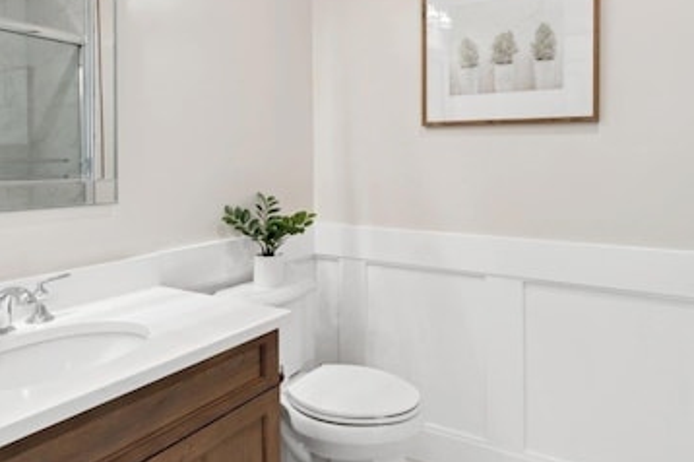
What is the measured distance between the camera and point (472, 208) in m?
2.07

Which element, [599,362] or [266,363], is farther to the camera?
[599,362]

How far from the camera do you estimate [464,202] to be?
2.08 m

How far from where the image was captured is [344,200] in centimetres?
238

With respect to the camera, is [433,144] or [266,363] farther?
[433,144]

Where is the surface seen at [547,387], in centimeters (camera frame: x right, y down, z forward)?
(71, 54, 199)

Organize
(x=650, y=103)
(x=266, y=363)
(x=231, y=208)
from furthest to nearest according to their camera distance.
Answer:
(x=231, y=208), (x=650, y=103), (x=266, y=363)

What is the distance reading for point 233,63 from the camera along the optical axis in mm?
1978

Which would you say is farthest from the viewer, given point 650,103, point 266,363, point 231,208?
point 231,208

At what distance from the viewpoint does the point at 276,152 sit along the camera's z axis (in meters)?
2.22

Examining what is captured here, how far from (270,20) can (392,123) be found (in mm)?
645

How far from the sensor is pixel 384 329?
2.33 m

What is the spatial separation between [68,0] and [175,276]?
0.87 meters

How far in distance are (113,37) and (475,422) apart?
183 cm

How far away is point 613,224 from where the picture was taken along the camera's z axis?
1.79 meters

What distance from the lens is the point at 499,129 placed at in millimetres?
1966

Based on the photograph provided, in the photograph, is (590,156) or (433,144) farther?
(433,144)

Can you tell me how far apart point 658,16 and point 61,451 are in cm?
191

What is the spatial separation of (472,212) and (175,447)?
1.31 metres

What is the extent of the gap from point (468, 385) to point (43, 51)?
180cm

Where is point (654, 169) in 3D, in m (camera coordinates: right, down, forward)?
(0.99, -0.20, 1.70)

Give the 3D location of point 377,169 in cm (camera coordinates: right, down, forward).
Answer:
(13, -27, 228)

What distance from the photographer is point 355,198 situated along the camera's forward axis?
2.35 m
